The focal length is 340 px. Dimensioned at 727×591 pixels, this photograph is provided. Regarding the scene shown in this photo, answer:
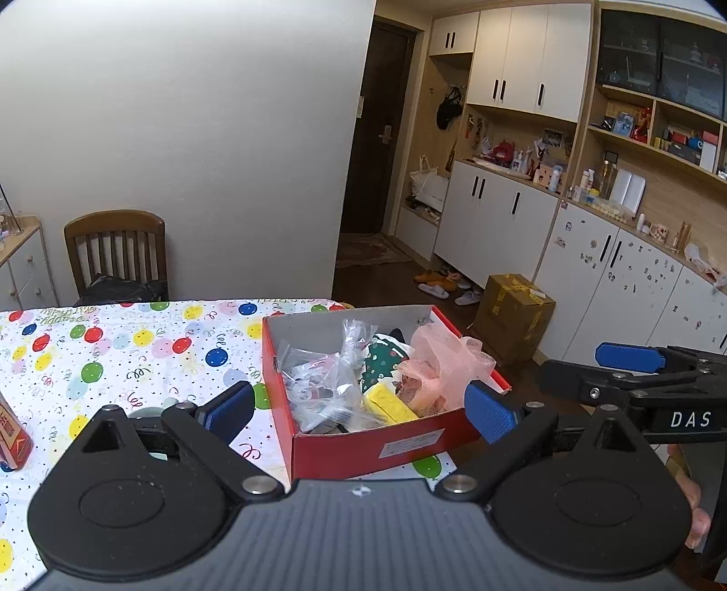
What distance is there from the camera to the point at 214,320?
606mm

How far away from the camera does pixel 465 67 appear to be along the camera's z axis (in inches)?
93.53

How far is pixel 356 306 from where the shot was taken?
87.62 inches

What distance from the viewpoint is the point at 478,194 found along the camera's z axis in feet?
7.367

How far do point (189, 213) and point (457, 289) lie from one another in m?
2.061

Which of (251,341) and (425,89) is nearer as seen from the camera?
(251,341)

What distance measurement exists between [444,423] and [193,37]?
4.422 ft

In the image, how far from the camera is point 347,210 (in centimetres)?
318.7

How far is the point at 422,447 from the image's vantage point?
0.390 metres

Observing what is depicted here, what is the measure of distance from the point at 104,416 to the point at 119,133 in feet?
4.250

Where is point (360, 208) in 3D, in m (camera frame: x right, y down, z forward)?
(0.001, -0.931, 3.241)

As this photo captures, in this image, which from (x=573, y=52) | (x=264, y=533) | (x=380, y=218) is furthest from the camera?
(x=380, y=218)

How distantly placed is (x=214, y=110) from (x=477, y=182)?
1858mm

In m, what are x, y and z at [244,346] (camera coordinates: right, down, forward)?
(-0.201, 0.073, 0.564)

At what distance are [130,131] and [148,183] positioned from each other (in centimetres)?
22.1

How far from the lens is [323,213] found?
1.397 metres

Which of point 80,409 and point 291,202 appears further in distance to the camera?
point 291,202

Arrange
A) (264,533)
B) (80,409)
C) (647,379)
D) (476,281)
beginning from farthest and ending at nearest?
(476,281) → (80,409) → (647,379) → (264,533)

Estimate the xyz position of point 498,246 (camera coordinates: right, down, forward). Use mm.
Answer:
(928, -387, 2133)

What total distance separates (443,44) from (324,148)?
6.777 ft

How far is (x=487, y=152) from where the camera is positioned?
7.862ft

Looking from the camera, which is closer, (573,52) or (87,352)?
(87,352)

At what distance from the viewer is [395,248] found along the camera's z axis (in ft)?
10.549
